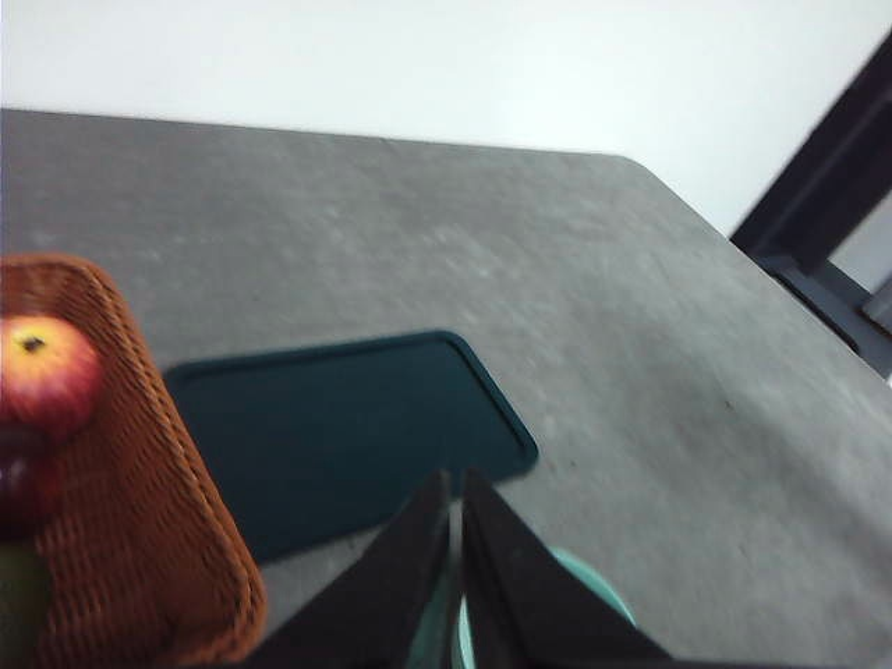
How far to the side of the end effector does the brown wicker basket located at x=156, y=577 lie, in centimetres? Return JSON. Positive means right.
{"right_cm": -16.0}
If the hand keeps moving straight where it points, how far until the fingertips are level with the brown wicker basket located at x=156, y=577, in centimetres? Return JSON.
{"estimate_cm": 16.6}
